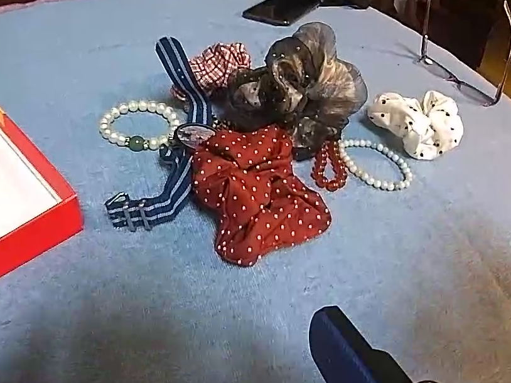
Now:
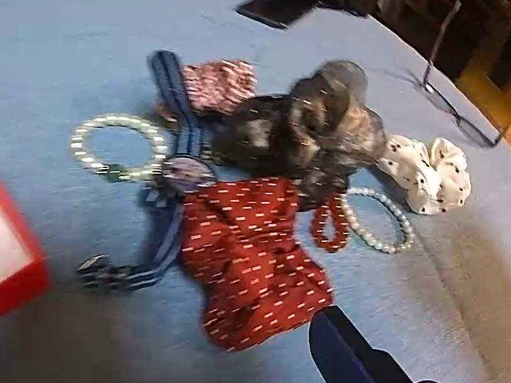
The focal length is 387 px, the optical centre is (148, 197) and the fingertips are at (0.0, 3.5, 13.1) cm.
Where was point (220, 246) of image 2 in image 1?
[221, 175]
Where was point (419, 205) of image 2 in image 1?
[415, 149]
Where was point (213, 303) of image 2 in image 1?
[221, 226]
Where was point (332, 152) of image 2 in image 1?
[318, 101]
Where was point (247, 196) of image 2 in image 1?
[244, 140]
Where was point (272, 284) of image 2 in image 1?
[271, 203]
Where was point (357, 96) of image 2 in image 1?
[329, 50]
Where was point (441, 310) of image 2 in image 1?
[446, 235]
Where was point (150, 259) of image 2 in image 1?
[165, 194]
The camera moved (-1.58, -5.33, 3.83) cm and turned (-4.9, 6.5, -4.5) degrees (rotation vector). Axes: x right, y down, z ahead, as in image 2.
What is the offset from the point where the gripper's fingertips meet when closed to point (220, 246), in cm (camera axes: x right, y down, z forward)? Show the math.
Same point in image 1: (221, 175)
Lens distortion: small
Without the rotation = (221, 175) rotated by (4.9, -6.5, 4.5) degrees = (179, 146)
Disparity in y = 146 - 246 = -100 px
Pixels from centre = 146 - 197 = -51 px
Depth = (focal length * move down - pixels from centre * move ahead) / disparity = (387 * (-5.33) - (-51) * 3.83) / (-100) = (-2062.71 - (-195.33)) / (-100) = -1867.38 / (-100) = 18.7 cm
Right of the camera = (x - centre x) * depth / focal length = (220 - 148) * 18.7 / 387 = 3.5 cm
Down from the camera = (y - centre y) * depth / focal length = (246 - 197) * 18.7 / 387 = 2.4 cm
Offset = (right, down, depth) - fingertips = (3.5, 2.4, 18.7) - (0.0, 3.5, 13.1) = (3.5, -1.1, 5.6) cm
Would the fingertips close on that exact spot? no
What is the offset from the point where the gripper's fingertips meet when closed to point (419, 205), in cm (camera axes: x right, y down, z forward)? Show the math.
Same point in image 1: (415, 149)
Lens distortion: too large to triangulate
Estimated depth ~ 24.0 cm
Right of the camera ~ 20.5 cm
Down from the camera ~ 0.6 cm
Offset = (right, down, depth) - fingertips = (20.5, 0.6, 24.0) - (0.0, 3.5, 13.1) = (20.5, -2.9, 10.9) cm
Would the fingertips close on that exact spot? no
